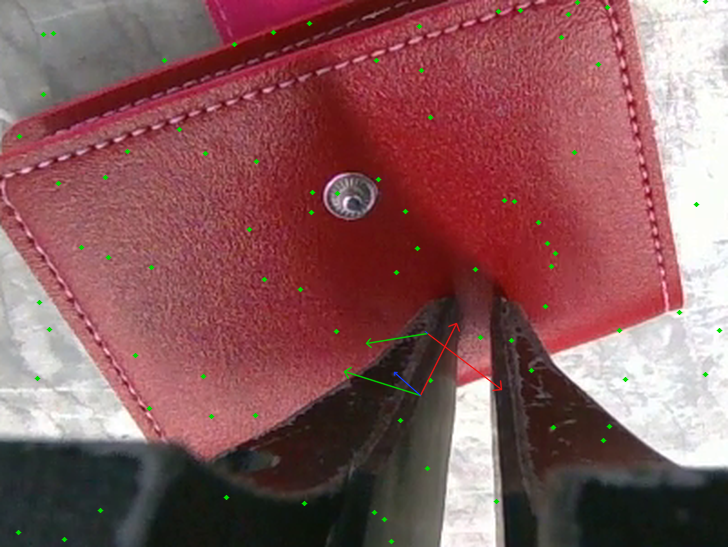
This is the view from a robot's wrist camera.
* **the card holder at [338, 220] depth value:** 135 millimeters.
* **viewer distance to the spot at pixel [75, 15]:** 139 millimeters.
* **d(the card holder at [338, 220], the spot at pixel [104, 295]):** 40 millimeters.
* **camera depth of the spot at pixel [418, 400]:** 97 millimeters.
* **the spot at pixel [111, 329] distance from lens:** 141 millimeters.
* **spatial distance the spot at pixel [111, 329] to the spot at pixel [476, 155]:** 68 millimeters.
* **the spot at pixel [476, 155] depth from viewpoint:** 129 millimeters.
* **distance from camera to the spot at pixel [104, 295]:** 138 millimeters.
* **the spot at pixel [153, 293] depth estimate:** 139 millimeters.
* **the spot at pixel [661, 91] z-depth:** 143 millimeters.
